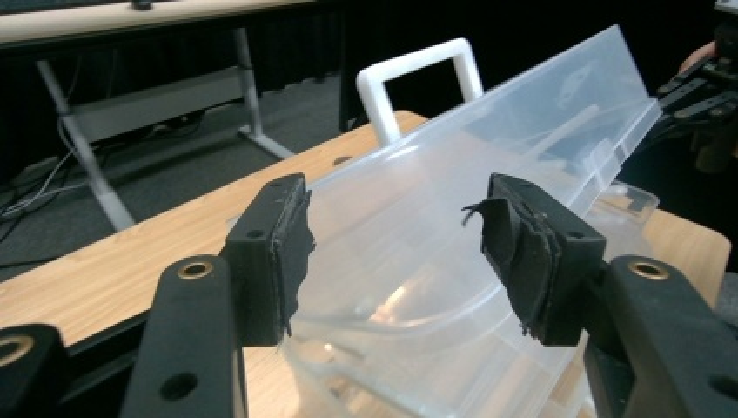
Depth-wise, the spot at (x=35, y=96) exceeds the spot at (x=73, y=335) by 1.17 m.
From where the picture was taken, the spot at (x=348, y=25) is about 1.53 m away.
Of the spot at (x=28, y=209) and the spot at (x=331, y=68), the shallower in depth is the spot at (x=28, y=209).
